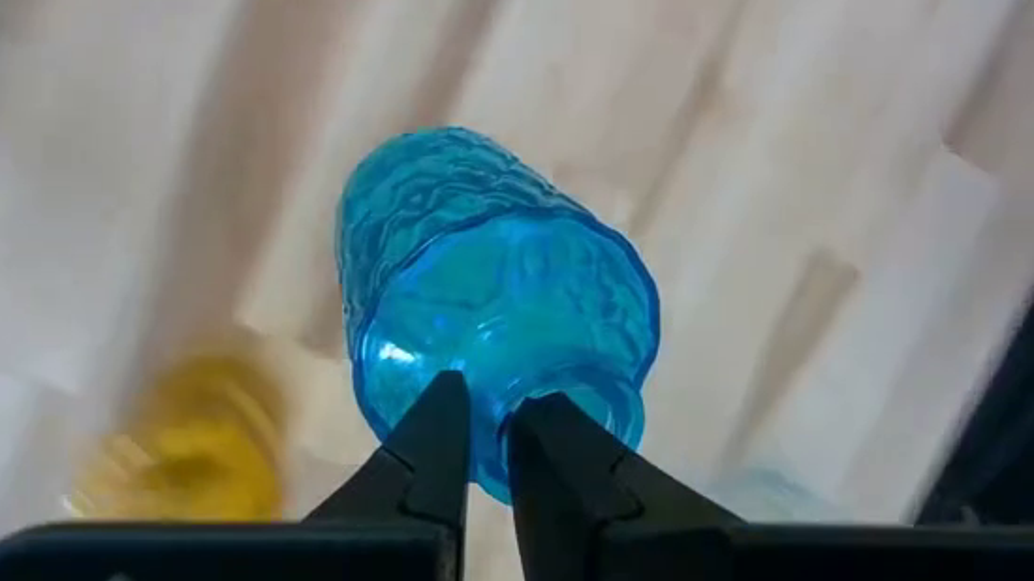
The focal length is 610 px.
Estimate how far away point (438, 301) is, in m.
0.11
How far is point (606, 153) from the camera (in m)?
0.25
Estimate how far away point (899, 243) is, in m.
0.29
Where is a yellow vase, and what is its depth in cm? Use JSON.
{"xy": [183, 467], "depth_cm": 23.2}
